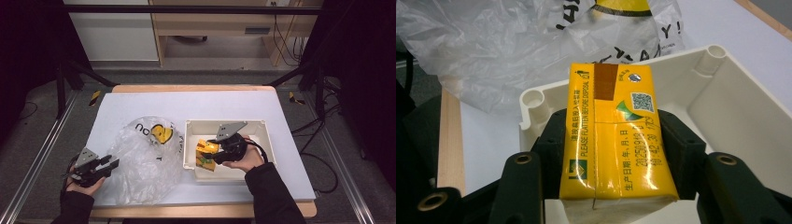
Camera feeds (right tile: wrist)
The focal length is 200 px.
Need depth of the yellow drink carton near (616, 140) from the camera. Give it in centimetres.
About 8.2 centimetres
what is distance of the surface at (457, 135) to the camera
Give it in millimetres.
About 237 millimetres
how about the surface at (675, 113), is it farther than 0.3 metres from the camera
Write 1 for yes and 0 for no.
0
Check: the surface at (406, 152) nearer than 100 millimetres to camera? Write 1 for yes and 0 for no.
0
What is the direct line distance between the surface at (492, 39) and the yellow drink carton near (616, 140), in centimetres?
About 18.6 centimetres
